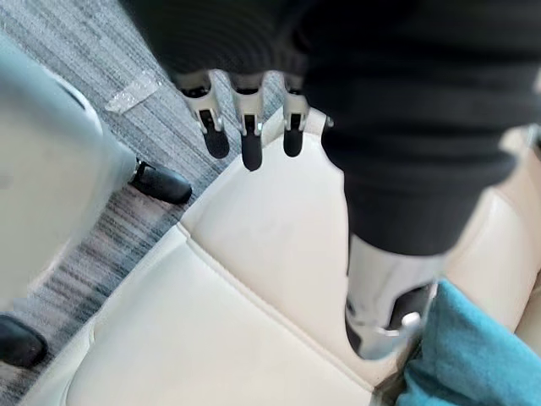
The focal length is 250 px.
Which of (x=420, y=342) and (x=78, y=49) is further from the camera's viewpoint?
(x=78, y=49)

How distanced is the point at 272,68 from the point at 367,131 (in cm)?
3.6

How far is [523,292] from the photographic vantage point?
53.1 cm

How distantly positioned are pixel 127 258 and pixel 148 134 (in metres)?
0.278

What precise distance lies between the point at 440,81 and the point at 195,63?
69 mm

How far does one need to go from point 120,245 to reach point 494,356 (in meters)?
0.653

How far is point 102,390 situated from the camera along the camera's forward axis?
25.8 cm

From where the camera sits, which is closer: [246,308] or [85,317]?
[246,308]

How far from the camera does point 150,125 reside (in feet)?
1.868

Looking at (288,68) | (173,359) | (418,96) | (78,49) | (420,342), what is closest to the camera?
(418,96)

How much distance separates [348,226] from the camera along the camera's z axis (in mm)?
72

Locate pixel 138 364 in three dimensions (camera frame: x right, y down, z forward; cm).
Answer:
(-14.0, 15.4, 25.6)

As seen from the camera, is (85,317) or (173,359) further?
(85,317)

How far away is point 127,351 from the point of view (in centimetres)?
27.2

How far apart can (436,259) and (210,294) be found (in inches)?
9.75

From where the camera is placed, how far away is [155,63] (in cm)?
57.4

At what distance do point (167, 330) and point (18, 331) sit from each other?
451 millimetres

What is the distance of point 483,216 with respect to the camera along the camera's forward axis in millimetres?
439

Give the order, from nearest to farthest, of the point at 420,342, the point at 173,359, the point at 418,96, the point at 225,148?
1. the point at 418,96
2. the point at 225,148
3. the point at 173,359
4. the point at 420,342

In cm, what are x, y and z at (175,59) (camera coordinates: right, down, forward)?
(-3.2, -4.7, 8.0)

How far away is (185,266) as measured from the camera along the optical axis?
30.8 centimetres

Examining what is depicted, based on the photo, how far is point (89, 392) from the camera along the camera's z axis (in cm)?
26.5

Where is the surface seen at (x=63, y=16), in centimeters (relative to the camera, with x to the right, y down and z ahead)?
(-43.4, -39.3, 50.8)
